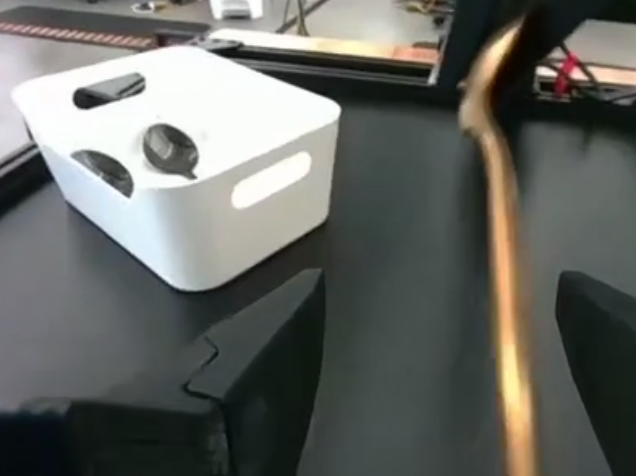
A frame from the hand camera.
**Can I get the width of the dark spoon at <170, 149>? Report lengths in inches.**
1.6 inches

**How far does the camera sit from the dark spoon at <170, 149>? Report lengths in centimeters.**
40.6 centimeters

